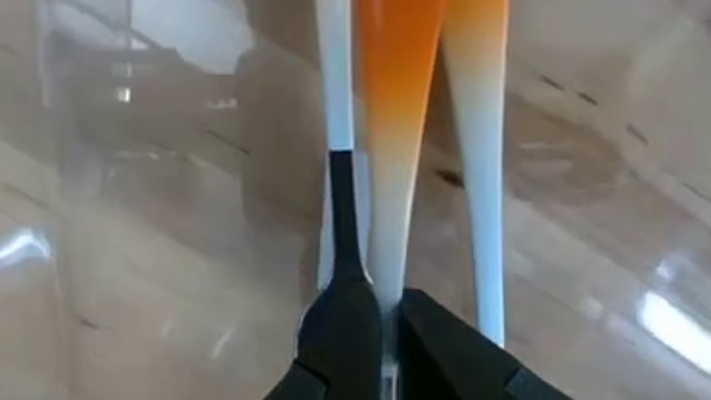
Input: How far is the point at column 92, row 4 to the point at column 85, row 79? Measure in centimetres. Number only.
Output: 1.3
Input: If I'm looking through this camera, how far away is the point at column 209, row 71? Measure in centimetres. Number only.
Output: 11.1
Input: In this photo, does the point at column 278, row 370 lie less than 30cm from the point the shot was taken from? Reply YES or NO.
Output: YES
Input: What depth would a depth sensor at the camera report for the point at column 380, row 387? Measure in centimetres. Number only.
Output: 7.1
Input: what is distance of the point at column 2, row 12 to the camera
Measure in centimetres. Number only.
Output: 10.7
